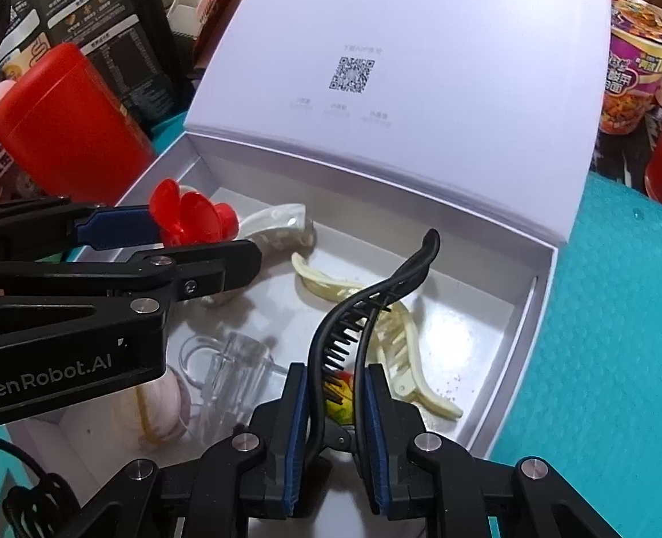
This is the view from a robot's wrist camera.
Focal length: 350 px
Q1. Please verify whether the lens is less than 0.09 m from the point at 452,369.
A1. No

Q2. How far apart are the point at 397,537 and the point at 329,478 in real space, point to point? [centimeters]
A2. 4.2

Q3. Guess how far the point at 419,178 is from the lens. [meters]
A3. 0.136

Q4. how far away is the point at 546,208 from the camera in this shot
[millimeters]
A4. 113

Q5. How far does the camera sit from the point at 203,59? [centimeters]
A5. 24.7

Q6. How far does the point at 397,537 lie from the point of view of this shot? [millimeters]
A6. 119

